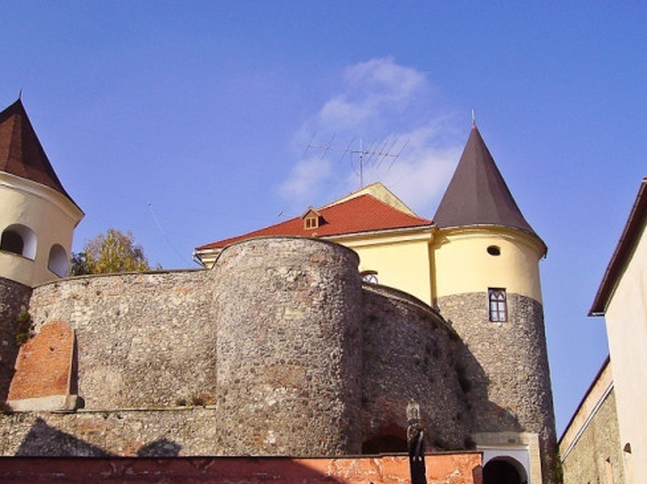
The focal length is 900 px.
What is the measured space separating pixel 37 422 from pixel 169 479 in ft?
23.7

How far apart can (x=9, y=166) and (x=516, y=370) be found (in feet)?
55.4

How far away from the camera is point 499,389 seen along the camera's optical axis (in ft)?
92.3

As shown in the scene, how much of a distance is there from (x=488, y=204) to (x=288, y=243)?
34.0ft

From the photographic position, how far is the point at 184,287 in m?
25.1

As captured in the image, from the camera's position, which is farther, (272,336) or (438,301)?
(438,301)

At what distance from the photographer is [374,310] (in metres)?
25.3

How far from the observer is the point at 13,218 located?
88.7 feet

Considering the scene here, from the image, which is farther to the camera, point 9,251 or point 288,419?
point 9,251

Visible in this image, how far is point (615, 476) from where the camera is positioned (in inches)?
900

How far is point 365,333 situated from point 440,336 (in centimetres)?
367

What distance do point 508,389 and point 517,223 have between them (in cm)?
586

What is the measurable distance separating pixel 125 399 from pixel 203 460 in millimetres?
6598

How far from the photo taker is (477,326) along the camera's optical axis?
2896 cm

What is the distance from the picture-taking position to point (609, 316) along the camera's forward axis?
2316cm

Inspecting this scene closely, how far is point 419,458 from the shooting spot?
13.6 metres

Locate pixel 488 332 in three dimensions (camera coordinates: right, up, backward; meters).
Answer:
(5.26, -2.88, -28.91)

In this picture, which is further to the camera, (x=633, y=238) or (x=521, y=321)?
(x=521, y=321)

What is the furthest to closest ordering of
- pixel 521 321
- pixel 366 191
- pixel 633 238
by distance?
pixel 366 191
pixel 521 321
pixel 633 238

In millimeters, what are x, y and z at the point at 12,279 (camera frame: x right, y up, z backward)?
(-9140, -1092, -26399)

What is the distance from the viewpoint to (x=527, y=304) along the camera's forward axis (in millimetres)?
29566

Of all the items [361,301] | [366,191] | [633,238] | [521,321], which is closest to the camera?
[633,238]

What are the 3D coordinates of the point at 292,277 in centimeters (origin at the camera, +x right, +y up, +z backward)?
(-78, -90, -2264)
